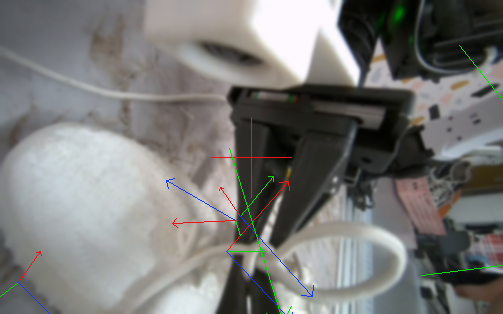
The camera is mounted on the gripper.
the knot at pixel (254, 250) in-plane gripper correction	0.00 m right, 0.02 m up.
